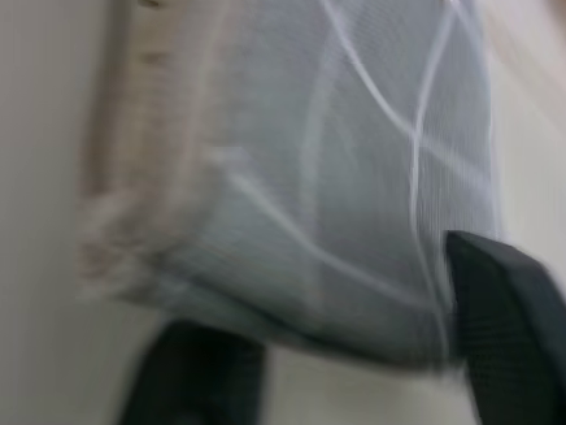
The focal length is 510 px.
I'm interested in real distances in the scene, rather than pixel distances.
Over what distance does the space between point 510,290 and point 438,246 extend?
0.109ft

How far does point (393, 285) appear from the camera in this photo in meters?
0.086

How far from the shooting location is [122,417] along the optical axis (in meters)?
0.064

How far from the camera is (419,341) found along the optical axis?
0.271ft

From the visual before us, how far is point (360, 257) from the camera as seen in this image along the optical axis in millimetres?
84

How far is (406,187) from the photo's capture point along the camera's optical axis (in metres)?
0.105

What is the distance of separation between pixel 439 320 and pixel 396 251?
0.047ft

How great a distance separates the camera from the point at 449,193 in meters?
0.114

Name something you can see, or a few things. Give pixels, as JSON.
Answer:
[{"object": "pouch", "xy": [338, 156]}]

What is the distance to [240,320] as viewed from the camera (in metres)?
0.066

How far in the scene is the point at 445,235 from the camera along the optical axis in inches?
3.45

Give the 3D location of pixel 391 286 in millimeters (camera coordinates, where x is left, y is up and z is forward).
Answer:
(-18, -12, 85)

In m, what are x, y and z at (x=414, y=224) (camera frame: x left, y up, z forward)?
(-0.026, -0.002, 0.102)
